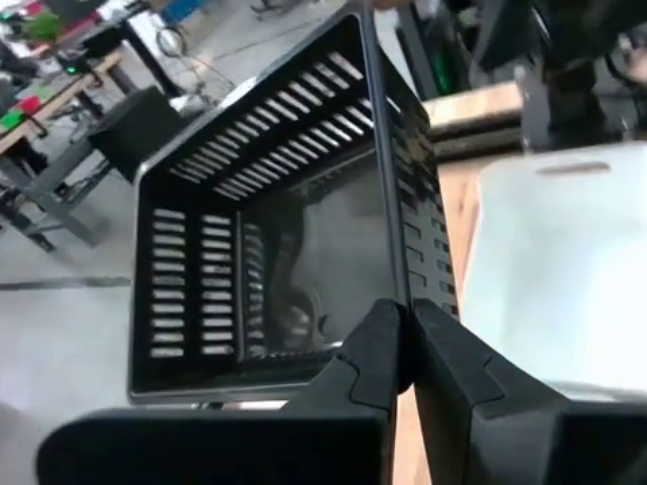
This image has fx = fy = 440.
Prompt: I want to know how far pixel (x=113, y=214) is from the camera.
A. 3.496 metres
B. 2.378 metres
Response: A

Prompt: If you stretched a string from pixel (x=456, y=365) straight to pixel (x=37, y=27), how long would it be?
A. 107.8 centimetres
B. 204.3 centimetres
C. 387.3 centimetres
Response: C

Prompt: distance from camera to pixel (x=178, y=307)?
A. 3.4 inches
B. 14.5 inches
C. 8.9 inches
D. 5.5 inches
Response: C

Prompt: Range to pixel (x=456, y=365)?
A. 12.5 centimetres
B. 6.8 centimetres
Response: B

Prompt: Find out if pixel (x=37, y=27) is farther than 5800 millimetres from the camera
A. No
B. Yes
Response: A

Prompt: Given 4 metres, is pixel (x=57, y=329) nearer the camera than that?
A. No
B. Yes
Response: B

